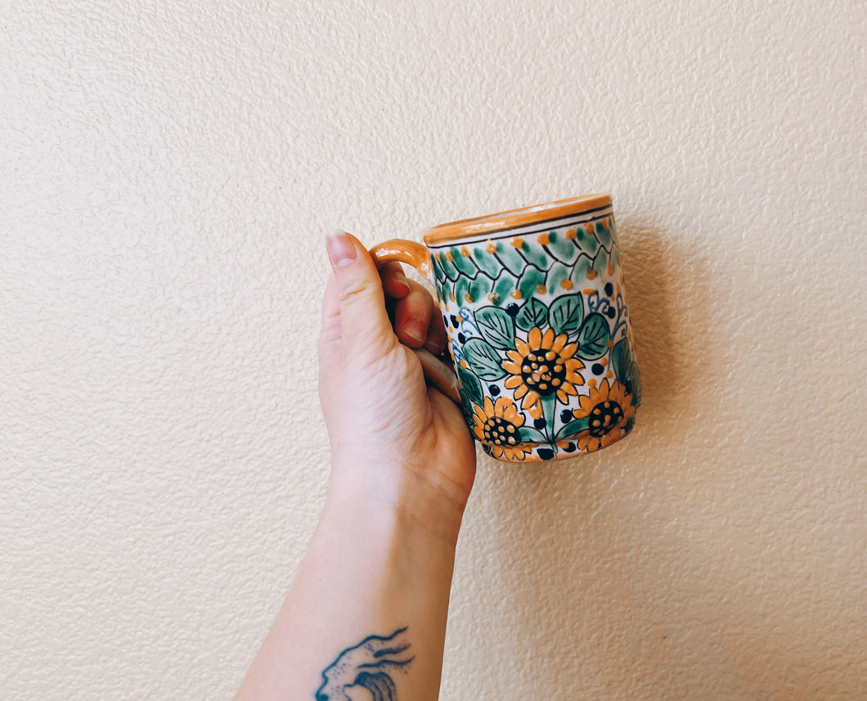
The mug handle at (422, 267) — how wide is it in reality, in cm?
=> 3 cm
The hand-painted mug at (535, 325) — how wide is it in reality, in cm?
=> 9 cm
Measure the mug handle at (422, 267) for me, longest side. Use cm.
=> 8 cm
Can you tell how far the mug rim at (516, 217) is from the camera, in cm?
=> 37 cm
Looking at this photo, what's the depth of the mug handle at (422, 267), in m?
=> 0.42 m
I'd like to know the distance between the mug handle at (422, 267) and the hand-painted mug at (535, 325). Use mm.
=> 64 mm
